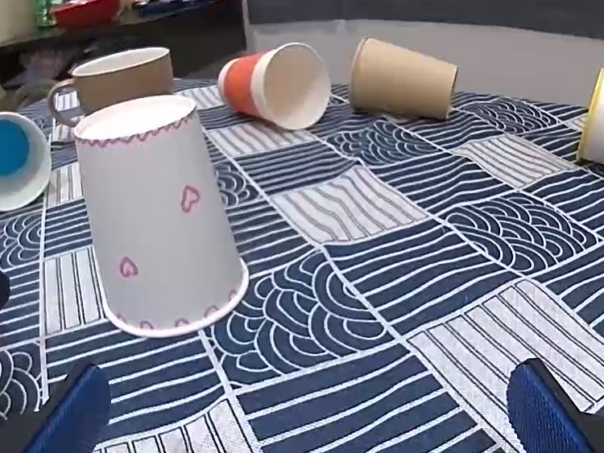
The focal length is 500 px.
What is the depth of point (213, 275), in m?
0.218
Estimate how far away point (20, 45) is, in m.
1.033
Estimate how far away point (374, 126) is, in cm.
41.3
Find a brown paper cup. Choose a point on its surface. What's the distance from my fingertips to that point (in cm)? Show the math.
Where the fingertips would meet: pixel (305, 364), depth ≈ 12.9 cm
Brown paper cup: pixel (399, 81), depth ≈ 41.2 cm
Forward = object depth − fingertip depth = 41.2 − 12.9 = 28.3 cm
Right of the fingertips ≈ 8.4 cm
Down from the fingertips ≈ -16.3 cm
Total distance = √(forward² + right² + down²) = √(28.3² + 8.4² + (-16.3)²) = 33.7 cm
